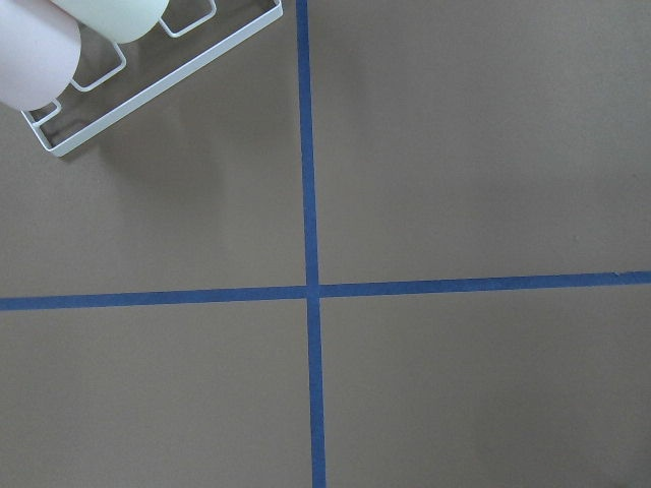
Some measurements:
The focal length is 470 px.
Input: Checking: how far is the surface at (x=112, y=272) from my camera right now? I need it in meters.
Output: 0.372 m
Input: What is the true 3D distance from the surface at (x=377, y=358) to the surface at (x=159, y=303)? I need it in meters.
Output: 0.174 m
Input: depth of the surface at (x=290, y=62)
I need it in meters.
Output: 0.396 m
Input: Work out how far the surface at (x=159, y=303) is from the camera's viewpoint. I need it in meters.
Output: 0.368 m
